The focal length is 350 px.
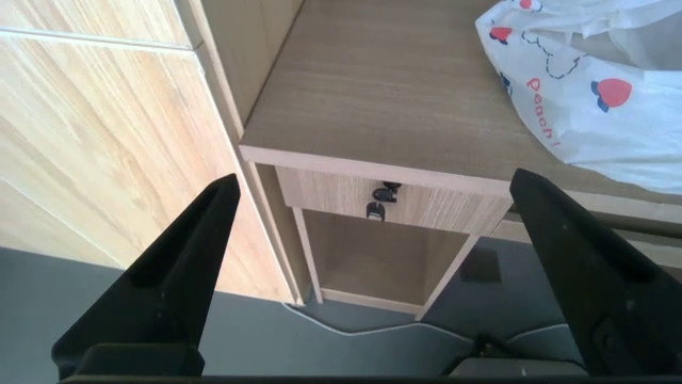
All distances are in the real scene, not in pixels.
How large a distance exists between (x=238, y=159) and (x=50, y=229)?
0.686 m

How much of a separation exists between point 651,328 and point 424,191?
35.9 centimetres

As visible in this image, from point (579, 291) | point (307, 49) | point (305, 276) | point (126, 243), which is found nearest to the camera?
point (579, 291)

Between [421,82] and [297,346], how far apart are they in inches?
30.53

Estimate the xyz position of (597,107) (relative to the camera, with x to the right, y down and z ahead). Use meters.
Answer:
(0.234, -0.084, 0.316)

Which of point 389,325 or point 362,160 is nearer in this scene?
point 362,160

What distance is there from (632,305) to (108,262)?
1229 mm

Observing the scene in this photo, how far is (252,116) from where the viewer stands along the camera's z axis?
0.411 m

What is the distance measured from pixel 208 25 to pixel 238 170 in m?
0.182

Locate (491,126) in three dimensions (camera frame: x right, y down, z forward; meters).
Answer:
(0.174, -0.084, 0.402)

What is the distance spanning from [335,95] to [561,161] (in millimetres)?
264

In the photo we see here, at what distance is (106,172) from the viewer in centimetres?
50.1

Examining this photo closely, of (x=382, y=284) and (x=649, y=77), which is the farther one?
(x=382, y=284)

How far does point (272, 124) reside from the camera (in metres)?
0.404

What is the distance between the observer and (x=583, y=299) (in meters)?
0.090

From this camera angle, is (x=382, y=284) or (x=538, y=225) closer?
(x=538, y=225)

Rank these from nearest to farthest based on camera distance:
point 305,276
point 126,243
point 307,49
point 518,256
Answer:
point 307,49
point 126,243
point 305,276
point 518,256

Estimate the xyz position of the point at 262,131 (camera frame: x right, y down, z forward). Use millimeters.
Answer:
(-89, -77, 399)

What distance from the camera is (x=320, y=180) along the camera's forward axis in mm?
444

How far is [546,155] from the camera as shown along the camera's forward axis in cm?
37.8

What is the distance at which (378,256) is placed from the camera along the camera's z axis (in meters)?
0.953

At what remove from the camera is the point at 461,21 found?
1.708 ft

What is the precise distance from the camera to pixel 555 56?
0.337 meters
